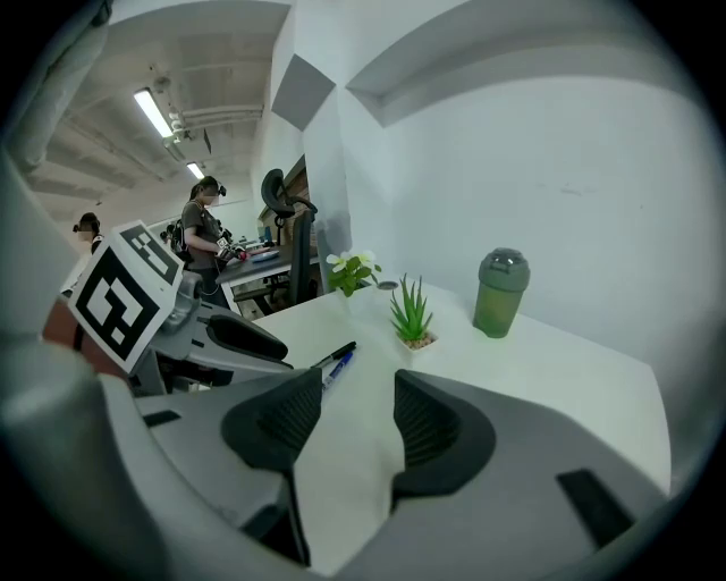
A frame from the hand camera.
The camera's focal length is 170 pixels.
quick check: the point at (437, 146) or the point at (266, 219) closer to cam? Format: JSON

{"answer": "point at (437, 146)"}

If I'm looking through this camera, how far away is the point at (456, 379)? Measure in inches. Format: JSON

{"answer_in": 8.1}

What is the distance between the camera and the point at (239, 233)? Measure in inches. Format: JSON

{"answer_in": 154.6}

